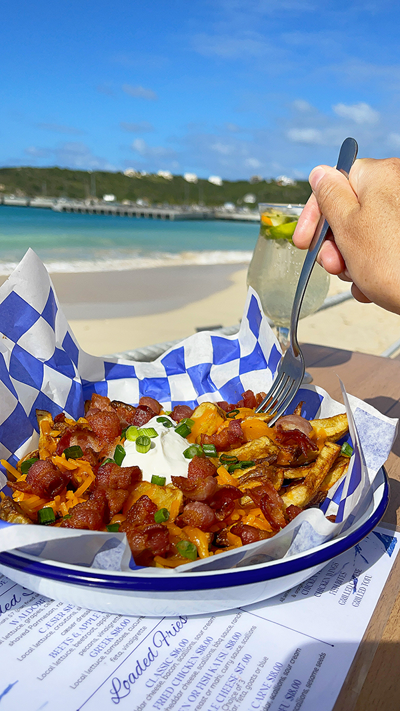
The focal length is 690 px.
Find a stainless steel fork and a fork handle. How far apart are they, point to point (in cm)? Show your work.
Stainless steel fork: pixel (294, 353), depth ≈ 46.2 cm
Fork handle: pixel (317, 243), depth ≈ 43.8 cm
Difference across the image ≈ 7.1 cm
Depth difference = 46.2 − 43.8 = 2.4 cm
Total distance = √(difference across the image² + depth difference²) = √(7.1² + 2.4²) = 7.5 cm
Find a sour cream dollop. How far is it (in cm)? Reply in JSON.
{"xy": [160, 453], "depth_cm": 38.1}
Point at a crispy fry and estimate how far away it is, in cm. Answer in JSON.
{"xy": [313, 477], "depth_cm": 35.9}
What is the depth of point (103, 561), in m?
0.292
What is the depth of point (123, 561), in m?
0.289
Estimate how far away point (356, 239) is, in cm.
38.2
